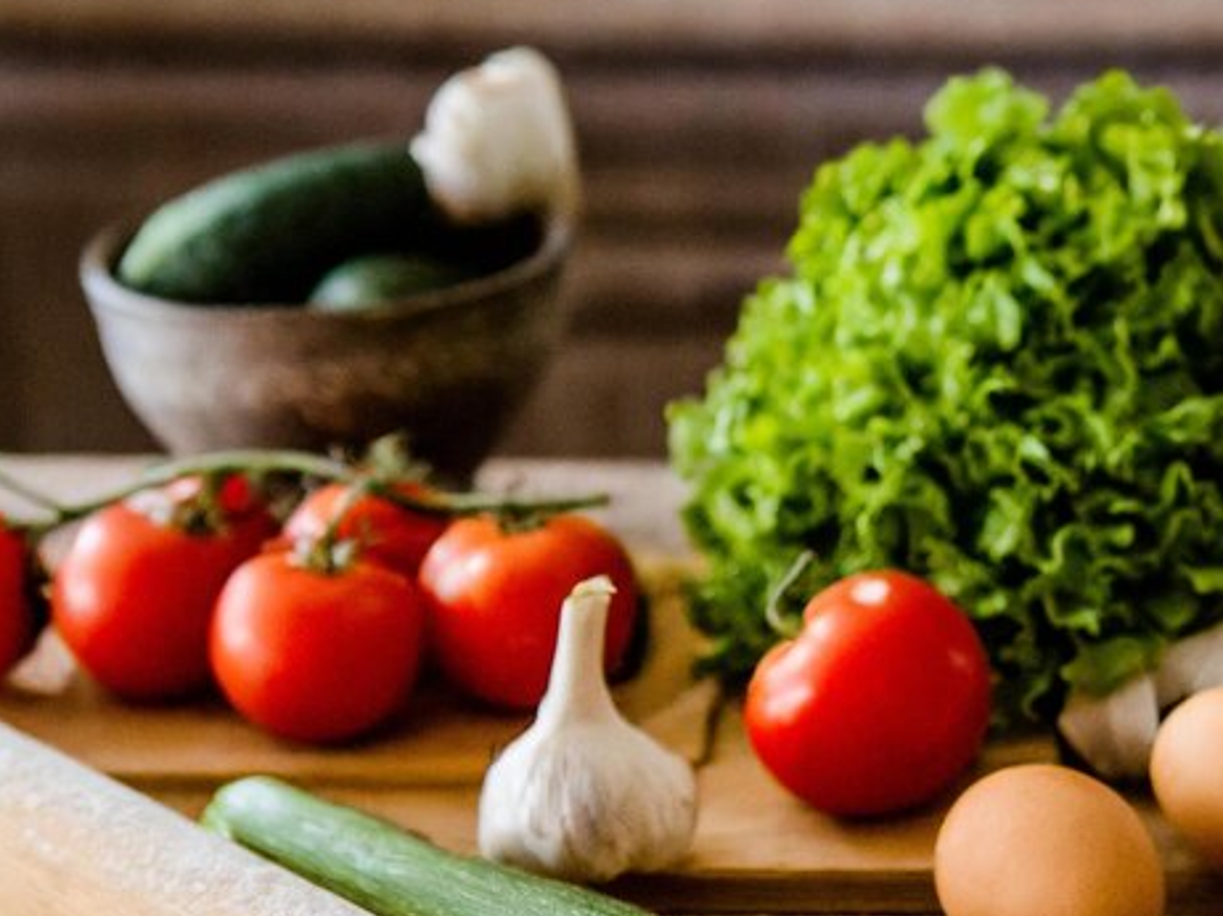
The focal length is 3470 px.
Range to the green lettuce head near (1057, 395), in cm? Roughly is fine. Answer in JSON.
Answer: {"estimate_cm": 90}
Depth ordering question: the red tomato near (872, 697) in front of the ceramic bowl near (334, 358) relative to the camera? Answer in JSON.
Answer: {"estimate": true}
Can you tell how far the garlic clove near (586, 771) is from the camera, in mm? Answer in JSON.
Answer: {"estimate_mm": 840}
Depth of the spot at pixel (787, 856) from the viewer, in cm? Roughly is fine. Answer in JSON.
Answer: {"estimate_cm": 87}
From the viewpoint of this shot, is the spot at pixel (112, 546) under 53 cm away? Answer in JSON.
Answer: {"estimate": false}
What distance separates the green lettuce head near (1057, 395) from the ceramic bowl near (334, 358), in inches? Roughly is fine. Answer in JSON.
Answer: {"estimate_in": 9}
